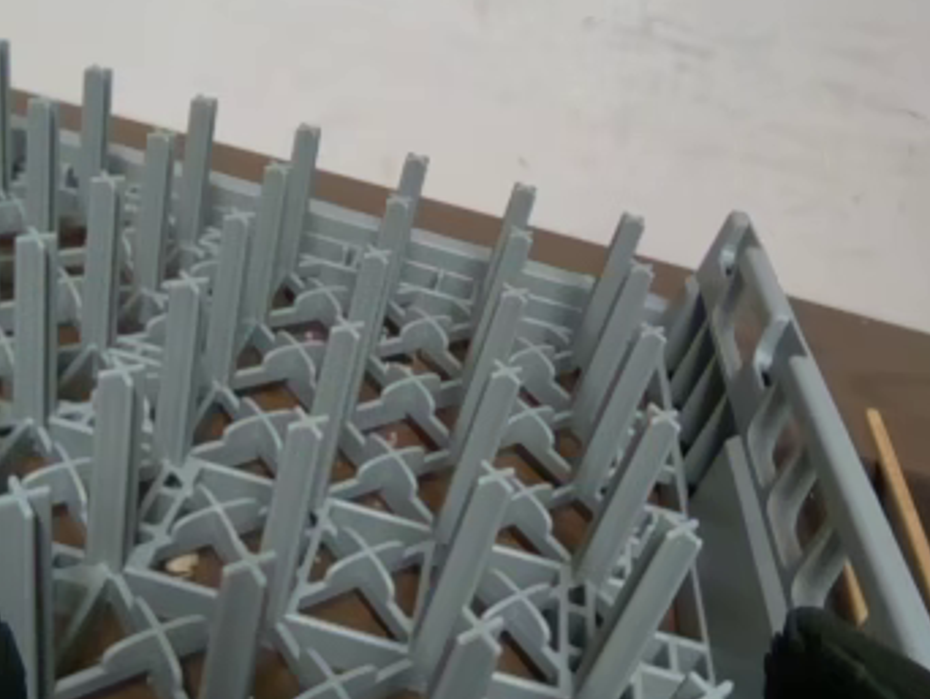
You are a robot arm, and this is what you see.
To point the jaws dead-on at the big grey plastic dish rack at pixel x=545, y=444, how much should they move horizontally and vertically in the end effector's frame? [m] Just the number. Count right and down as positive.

(0.07, 0.14)

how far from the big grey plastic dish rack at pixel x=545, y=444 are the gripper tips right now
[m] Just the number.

0.29

